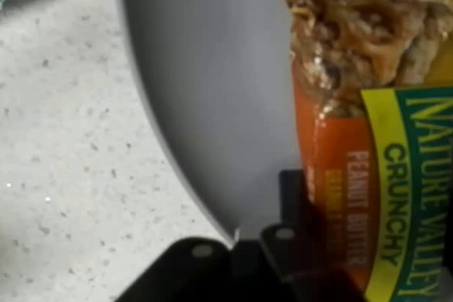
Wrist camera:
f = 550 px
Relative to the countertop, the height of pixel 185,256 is 7.5 centimetres.
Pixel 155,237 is 0.0 centimetres above the countertop.
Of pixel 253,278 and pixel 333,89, pixel 333,89 is lower.
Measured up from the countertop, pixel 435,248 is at 4.6 centimetres.
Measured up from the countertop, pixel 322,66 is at 4.4 centimetres.
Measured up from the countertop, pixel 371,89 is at 4.4 centimetres.
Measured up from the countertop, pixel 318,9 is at 4.1 centimetres.
